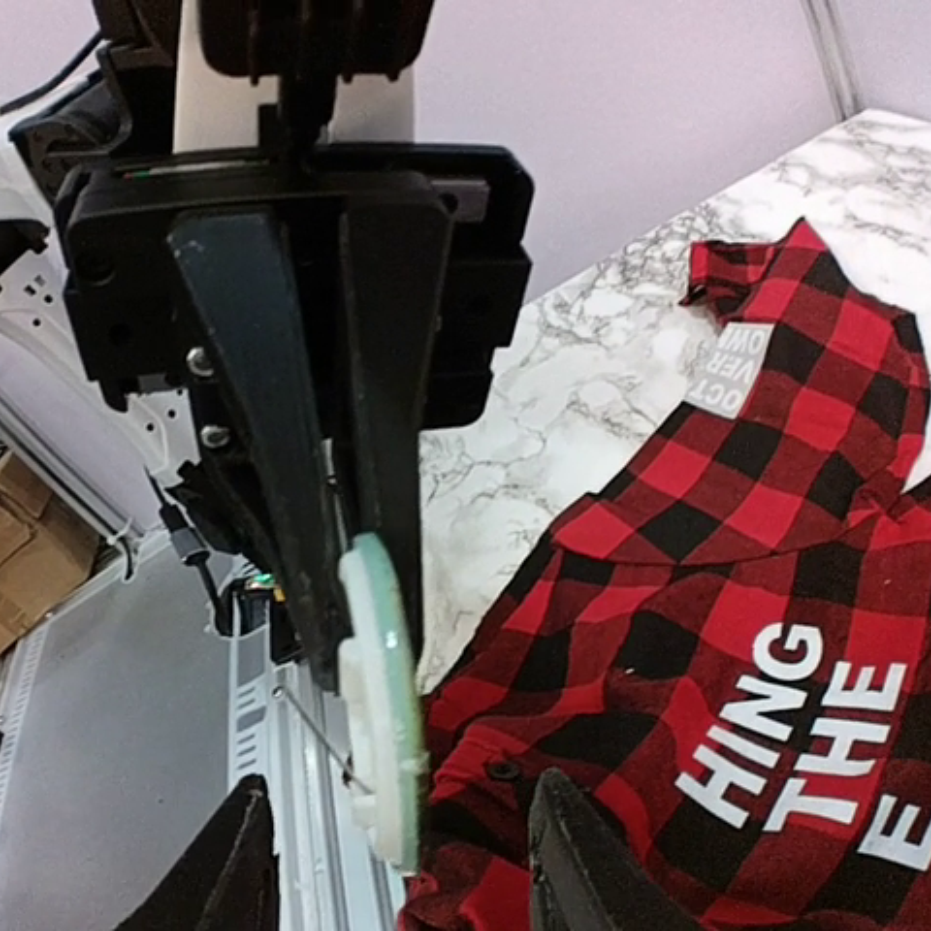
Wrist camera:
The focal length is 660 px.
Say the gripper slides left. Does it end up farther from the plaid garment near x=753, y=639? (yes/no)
Yes
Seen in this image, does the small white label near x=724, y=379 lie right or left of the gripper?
Right
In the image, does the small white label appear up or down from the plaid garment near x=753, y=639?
Up
